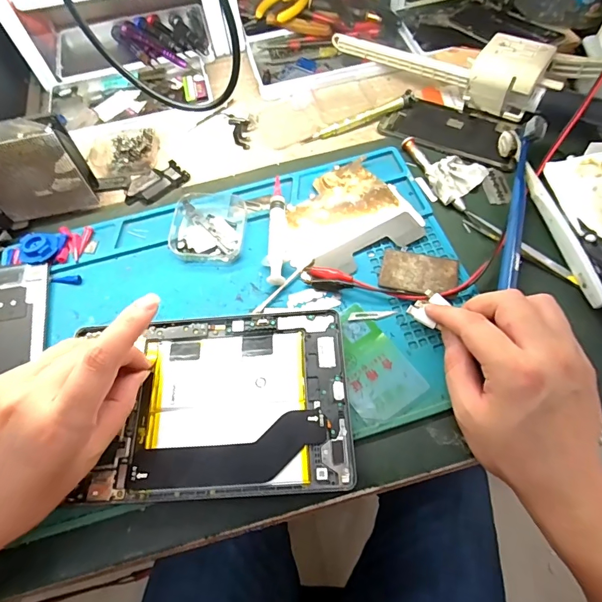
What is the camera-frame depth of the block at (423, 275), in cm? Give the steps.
Opposite edges: (380, 267), (458, 281)
Actual span across the line of sight ≈ 6.4 cm
Span in pixels = √((458 − 380)² + (281 − 267)²) = 79 px
Focal length ≈ 410 px
Distance = focal length × actual span / span in pixels = 410 × 6.4 / 79 = 33.2 cm
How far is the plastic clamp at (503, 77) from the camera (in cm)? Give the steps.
Opposite edges: (524, 38), (487, 113)
Actual span across the line of sight ≈ 8.2 cm
Span in pixels = √((524 − 487)² + (113 − 38)²) = 84 px
Distance = focal length × actual span / span in pixels = 410 × 8.2 / 84 = 40.0 cm
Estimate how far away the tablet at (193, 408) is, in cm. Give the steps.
Opposite edges: (67, 499), (356, 480)
Actual span across the line of sight ≈ 20.7 cm
Span in pixels = √((356 − 67)² + (499 − 480)²) = 290 px
Distance = focal length × actual span / span in pixels = 410 × 20.7 / 290 = 29.3 cm
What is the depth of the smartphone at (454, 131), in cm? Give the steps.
Opposite edges: (378, 123), (513, 163)
Actual span across the line of sight ≈ 14.2 cm
Span in pixels = √((513 − 378)² + (163 − 123)²) = 141 px
Distance = focal length × actual span / span in pixels = 410 × 14.2 / 141 = 41.3 cm
